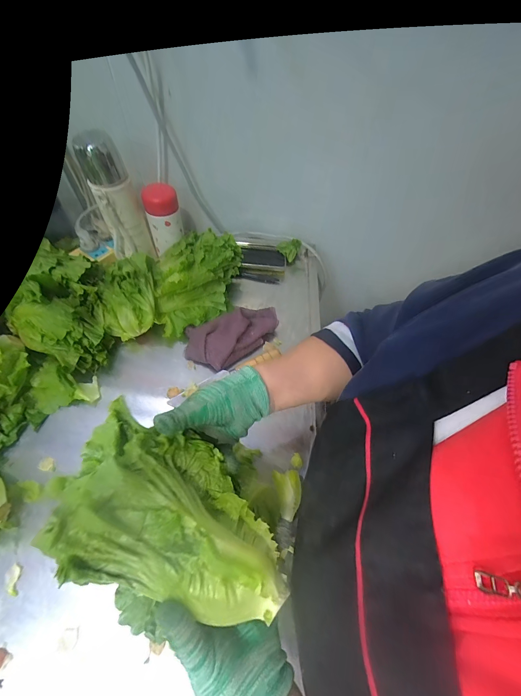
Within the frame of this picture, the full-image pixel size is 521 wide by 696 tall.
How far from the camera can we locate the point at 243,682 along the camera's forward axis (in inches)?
8.29

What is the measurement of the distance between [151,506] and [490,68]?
0.514 m

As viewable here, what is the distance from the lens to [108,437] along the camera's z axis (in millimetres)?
257

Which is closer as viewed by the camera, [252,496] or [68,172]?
[252,496]

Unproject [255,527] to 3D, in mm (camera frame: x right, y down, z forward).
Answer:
(-4, 158, 257)

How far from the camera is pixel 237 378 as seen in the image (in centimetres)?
31.6

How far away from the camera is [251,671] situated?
0.715 feet

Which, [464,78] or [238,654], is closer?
[238,654]

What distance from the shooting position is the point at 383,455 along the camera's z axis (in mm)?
219

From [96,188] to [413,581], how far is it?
62.5 cm

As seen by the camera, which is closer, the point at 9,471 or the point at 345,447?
the point at 345,447

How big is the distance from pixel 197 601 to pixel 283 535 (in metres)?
0.208

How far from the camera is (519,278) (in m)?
0.196

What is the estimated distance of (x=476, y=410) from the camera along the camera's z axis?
0.187 m

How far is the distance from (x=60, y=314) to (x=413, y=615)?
1.807 ft

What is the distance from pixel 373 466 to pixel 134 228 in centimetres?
57.4

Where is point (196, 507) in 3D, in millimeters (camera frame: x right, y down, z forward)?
(-51, 128, 234)

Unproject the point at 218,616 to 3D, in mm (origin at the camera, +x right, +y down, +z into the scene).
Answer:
(-31, 198, 214)

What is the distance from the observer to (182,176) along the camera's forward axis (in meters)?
0.590

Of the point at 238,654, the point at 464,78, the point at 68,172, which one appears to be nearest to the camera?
the point at 238,654

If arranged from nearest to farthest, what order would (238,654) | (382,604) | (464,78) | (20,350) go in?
(382,604) → (238,654) → (464,78) → (20,350)

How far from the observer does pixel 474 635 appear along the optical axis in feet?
0.482

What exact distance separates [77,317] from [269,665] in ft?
1.658
